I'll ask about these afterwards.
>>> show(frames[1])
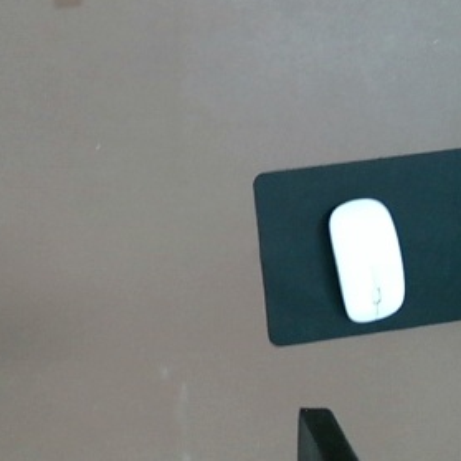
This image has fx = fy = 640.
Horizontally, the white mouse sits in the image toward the right.
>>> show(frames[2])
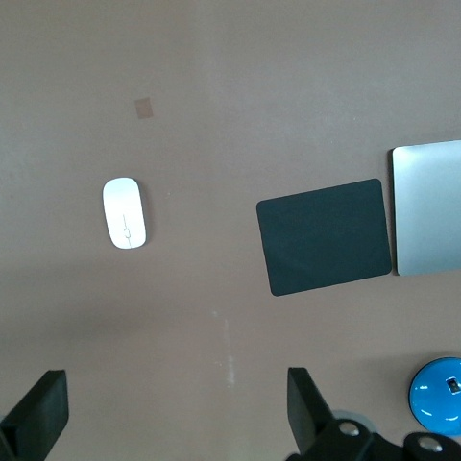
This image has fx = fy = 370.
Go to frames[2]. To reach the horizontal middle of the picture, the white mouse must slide right.
